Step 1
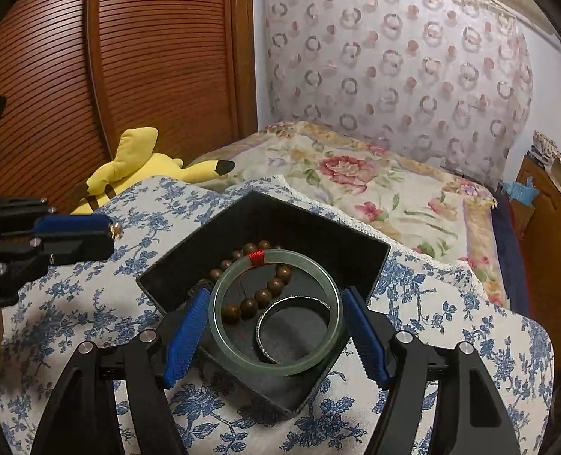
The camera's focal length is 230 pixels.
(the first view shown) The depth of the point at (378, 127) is 1.652 m.
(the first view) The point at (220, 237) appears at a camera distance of 0.189 m.
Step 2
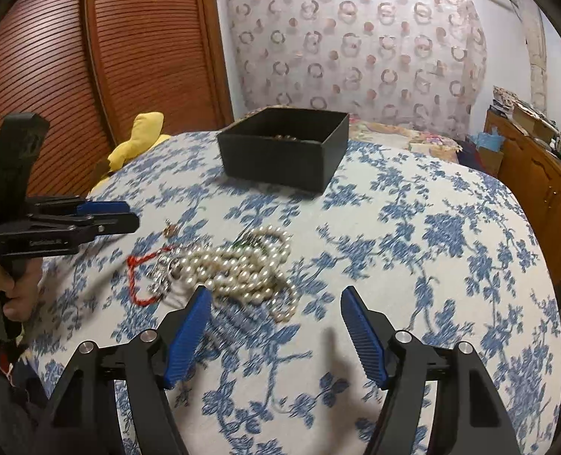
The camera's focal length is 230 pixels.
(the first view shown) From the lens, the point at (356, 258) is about 0.170 m away.
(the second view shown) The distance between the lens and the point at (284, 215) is 0.217 m.
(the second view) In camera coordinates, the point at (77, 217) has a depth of 0.124 m.
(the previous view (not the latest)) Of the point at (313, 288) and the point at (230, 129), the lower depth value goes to the point at (313, 288).
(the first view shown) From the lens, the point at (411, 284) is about 0.188 m away.
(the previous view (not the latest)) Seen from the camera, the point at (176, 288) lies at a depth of 0.162 m.
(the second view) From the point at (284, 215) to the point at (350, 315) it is 0.131 m.
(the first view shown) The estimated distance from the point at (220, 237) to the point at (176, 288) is 0.056 m.
